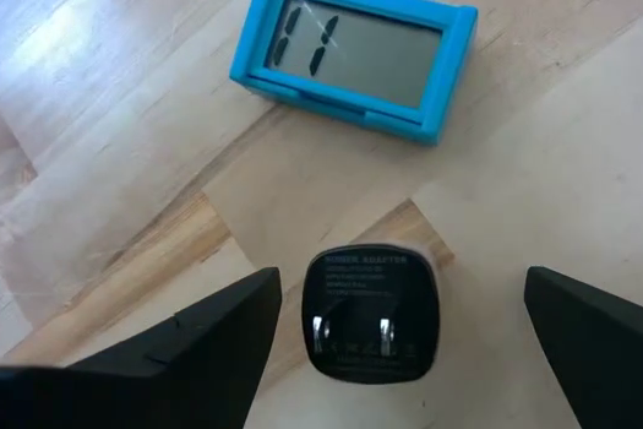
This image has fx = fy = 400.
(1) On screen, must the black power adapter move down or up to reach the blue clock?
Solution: Up.
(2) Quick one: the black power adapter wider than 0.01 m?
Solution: Yep.
